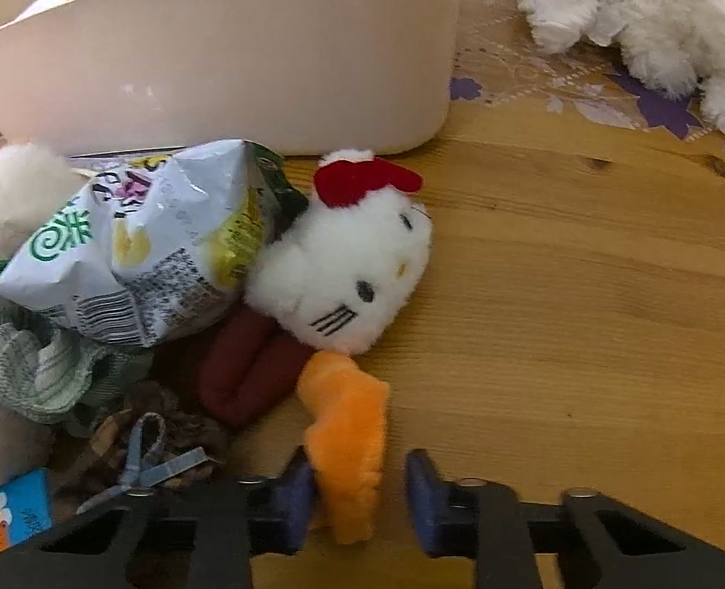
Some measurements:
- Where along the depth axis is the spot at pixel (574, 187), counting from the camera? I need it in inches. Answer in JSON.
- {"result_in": 8.7}
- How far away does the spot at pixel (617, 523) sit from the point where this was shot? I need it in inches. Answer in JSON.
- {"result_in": 2.9}
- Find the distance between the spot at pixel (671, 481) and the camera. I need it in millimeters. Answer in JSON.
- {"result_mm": 145}
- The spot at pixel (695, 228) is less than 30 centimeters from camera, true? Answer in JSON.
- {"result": true}
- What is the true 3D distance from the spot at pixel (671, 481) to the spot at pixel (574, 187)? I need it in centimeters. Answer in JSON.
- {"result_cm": 14.3}
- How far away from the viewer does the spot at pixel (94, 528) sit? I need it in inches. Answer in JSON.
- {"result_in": 2.8}
